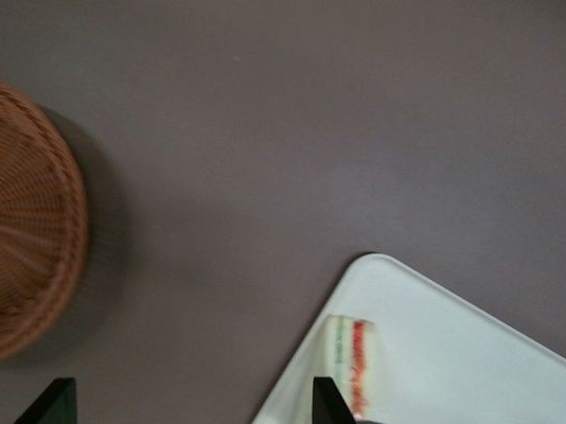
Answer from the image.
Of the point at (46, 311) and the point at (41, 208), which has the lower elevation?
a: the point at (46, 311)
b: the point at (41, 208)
b
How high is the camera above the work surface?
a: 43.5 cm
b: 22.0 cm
a
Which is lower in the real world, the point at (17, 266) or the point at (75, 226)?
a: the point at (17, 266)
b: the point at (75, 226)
a
